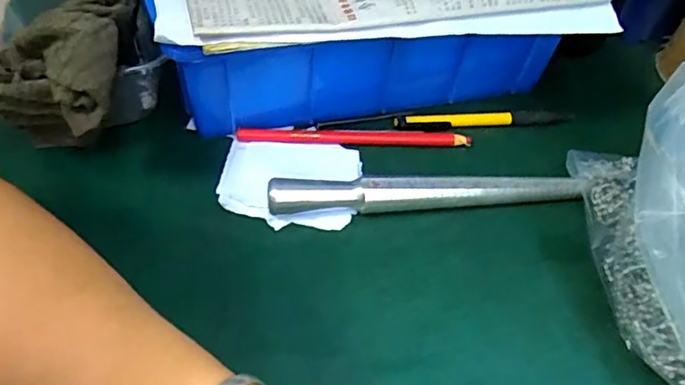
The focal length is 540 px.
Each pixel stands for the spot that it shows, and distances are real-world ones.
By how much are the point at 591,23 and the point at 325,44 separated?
6.86 inches

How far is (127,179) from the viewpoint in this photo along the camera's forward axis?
0.358 meters

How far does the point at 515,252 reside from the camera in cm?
34.6

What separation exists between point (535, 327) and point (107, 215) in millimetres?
266

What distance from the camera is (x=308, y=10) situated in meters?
0.319

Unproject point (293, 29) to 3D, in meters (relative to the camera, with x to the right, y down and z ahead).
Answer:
(-0.028, -0.092, 0.308)

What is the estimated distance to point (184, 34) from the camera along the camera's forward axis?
11.76 inches

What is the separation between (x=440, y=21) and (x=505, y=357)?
0.200 m

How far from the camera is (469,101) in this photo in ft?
1.403

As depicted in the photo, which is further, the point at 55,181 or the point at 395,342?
the point at 55,181

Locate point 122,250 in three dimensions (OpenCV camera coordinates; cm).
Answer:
(-12.9, 3.4, 31.9)

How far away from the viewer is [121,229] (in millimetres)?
329

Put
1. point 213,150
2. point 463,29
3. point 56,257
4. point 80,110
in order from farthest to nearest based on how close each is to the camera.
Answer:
point 213,150
point 463,29
point 80,110
point 56,257

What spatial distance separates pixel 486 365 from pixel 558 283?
0.243ft

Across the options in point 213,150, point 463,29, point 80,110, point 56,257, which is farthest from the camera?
point 213,150

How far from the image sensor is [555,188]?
0.363 metres

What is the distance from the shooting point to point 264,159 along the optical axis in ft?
1.210

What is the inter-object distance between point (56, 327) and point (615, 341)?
0.948ft

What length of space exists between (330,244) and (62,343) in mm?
163

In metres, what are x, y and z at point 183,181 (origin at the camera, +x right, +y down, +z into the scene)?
(-0.105, -0.007, 0.359)

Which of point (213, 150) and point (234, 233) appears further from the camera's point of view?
point (213, 150)

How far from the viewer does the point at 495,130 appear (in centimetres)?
40.6

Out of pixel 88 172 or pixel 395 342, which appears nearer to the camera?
pixel 395 342
